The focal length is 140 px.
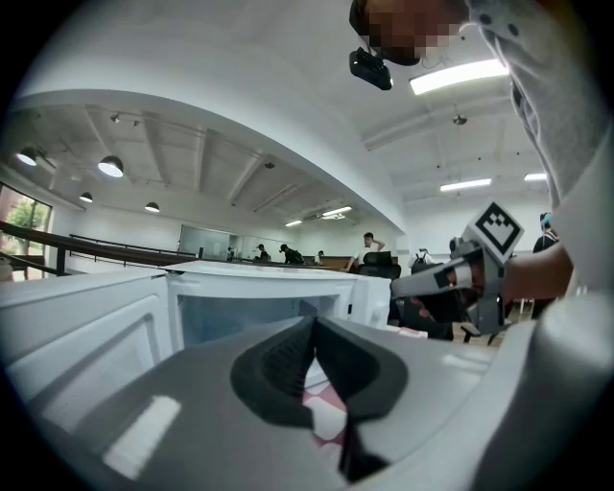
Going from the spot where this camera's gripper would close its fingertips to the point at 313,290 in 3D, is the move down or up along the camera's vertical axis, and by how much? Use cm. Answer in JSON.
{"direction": "down", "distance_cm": 3.2}

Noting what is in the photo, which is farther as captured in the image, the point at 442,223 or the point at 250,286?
the point at 442,223

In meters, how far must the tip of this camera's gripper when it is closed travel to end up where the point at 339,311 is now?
0.212

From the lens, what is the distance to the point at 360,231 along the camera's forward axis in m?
5.468

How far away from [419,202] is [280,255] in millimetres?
6039

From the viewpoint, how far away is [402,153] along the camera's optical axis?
2723 millimetres

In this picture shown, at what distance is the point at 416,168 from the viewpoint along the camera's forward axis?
3.037 m

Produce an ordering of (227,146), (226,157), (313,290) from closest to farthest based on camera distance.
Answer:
(313,290), (227,146), (226,157)

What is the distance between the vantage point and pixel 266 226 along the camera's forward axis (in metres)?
6.586

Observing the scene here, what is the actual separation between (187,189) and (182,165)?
1.671 meters

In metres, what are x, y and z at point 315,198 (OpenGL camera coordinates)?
(0.227, 1.769, -5.367)

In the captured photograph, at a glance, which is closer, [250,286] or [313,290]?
[250,286]

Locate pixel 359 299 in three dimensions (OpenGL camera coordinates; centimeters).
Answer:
(10.9, -11.9, -29.5)

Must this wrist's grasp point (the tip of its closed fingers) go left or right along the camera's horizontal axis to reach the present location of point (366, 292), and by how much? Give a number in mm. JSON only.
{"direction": "right", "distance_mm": 115}

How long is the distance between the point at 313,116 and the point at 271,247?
5592mm

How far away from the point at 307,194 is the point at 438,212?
15.003 feet

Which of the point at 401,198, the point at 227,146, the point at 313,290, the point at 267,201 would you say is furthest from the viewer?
the point at 267,201

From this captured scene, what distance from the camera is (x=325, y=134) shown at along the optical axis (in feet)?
5.862

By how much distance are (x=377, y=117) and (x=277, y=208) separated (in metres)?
5.148

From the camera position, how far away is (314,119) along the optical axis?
64.69 inches

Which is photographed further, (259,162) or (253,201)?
(253,201)

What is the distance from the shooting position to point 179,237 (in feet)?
15.804

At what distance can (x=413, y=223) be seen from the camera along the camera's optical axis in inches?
169.10

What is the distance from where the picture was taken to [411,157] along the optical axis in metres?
2.759

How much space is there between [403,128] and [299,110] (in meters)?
2.012

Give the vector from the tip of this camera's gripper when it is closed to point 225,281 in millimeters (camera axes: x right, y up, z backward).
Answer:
(-131, 0, -83)

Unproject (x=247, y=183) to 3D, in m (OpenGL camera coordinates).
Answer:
(-2.178, 2.201, -4.711)
